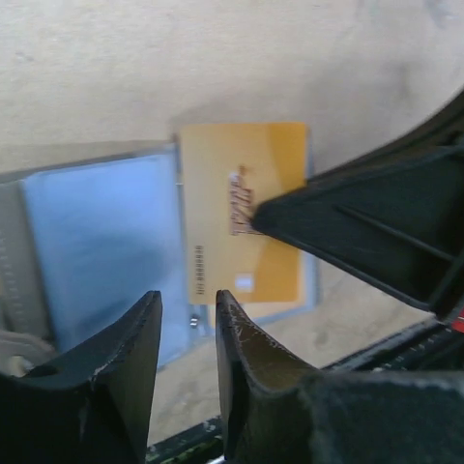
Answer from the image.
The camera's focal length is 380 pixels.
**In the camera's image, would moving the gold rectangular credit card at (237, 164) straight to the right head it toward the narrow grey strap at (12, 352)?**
No.

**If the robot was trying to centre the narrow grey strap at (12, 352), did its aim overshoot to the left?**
No.

